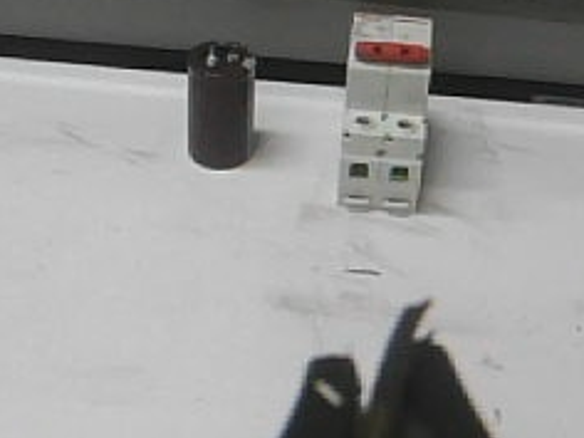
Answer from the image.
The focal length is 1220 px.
* **longest extent of the breaker @ (394, 48) (cm):** 8.4
* **the breaker @ (394, 48) width across (cm):** 3.5
* **camera-to-breaker @ (394, 48) distance (cm):** 50.7
